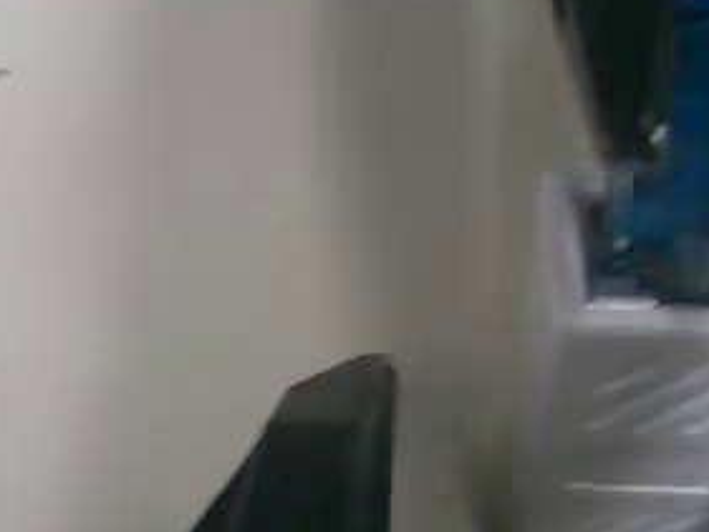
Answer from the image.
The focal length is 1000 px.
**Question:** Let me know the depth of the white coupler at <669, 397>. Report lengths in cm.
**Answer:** 7.5 cm

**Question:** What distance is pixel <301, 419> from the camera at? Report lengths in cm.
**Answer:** 8.7 cm

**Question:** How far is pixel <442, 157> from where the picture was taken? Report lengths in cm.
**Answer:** 12.6 cm

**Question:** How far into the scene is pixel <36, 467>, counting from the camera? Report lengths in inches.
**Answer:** 4.2 in

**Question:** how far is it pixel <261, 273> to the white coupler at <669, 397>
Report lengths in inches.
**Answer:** 2.2 in

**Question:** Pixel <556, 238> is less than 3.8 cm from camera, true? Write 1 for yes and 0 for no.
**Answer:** 0

